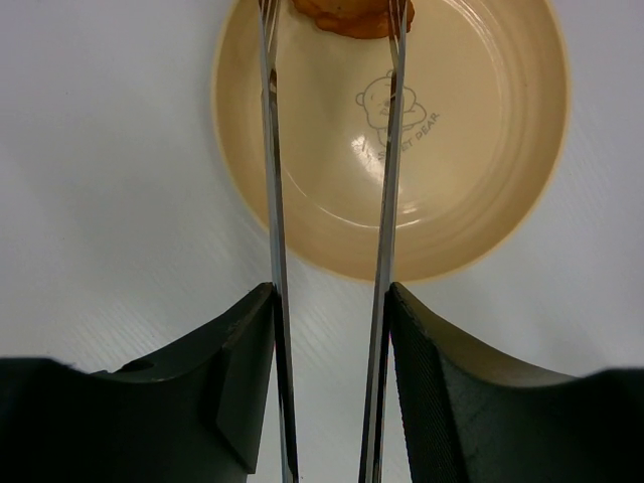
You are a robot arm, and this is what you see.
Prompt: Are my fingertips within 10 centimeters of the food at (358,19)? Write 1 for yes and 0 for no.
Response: 0

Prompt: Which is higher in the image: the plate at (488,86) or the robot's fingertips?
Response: the plate at (488,86)

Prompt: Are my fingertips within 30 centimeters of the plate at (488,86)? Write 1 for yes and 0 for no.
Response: 1

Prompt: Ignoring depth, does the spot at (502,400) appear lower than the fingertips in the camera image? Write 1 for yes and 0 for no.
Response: 1

